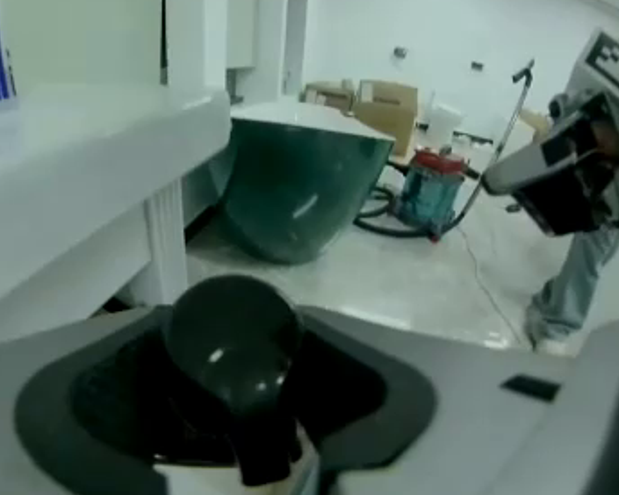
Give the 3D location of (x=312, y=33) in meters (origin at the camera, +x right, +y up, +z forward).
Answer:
(0.164, 2.227, 2.357)

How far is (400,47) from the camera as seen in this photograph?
10.391ft

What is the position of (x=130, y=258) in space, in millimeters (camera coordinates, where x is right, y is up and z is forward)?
(-142, -15, 192)

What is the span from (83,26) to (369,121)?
8.064 feet

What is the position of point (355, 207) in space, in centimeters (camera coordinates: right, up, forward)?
(15.2, 12.5, 91.0)

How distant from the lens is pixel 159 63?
83.9 centimetres

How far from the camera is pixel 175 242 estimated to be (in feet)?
0.836

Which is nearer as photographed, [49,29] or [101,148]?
[101,148]

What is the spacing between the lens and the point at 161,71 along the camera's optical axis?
34.20 inches

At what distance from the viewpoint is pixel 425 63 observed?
326.2 cm

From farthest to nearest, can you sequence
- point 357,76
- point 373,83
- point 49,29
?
point 357,76
point 373,83
point 49,29

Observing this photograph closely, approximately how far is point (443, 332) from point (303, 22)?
264.5 centimetres

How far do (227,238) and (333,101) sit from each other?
6.364 feet

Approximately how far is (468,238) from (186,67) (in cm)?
176.0

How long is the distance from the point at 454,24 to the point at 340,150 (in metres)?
3.989

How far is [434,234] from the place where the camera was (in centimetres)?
153.2

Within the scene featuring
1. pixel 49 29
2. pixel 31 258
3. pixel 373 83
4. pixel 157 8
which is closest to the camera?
pixel 31 258

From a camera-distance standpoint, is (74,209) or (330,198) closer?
(74,209)

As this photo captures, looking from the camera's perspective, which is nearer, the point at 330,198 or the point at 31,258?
the point at 31,258

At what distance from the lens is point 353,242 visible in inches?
55.72

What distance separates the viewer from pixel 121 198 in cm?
11.3

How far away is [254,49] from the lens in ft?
5.207

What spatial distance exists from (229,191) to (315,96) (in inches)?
83.30
